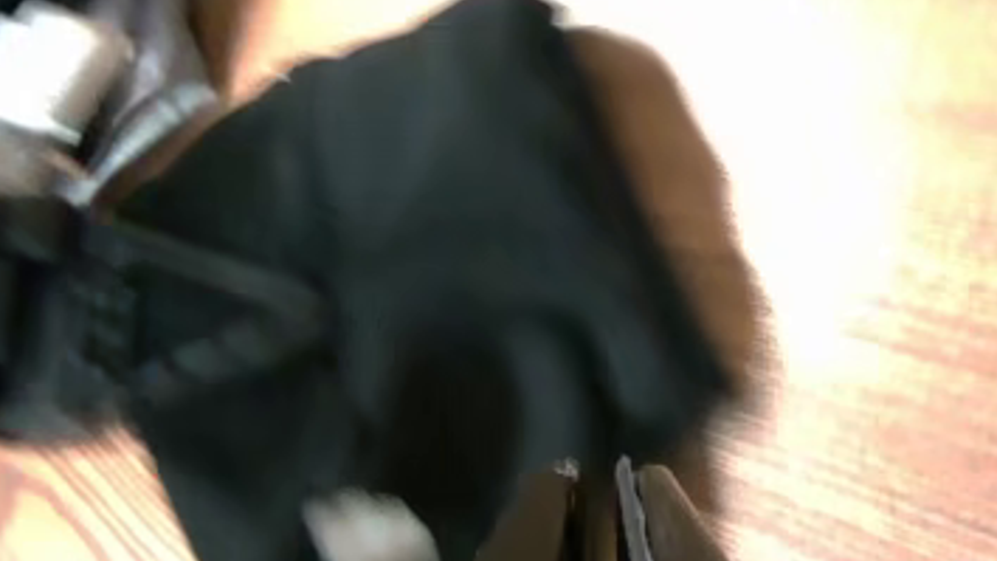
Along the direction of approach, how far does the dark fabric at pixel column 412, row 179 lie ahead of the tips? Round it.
Still 22 cm.
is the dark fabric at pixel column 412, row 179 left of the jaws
Yes.
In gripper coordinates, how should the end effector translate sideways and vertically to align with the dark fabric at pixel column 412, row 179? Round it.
Move the gripper 7 cm left and 7 cm down.
